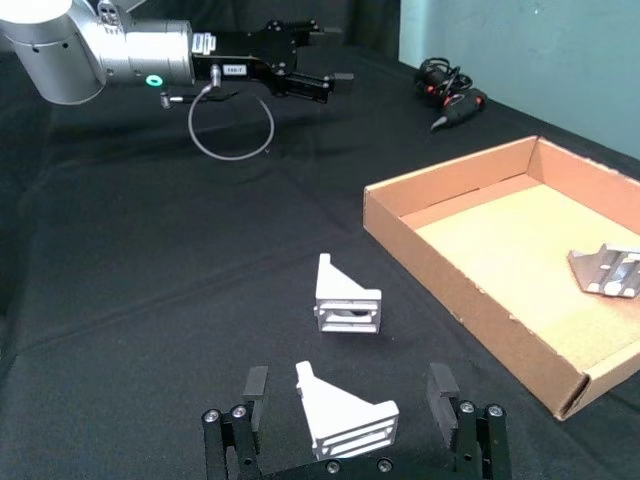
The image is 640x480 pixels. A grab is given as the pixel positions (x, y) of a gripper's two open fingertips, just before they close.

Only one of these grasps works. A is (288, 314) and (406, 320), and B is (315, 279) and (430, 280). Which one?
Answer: A

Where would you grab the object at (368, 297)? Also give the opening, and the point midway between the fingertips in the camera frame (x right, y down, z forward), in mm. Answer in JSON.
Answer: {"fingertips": [[291, 308], [399, 307]], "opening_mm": 72, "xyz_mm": [17, 45, 264]}

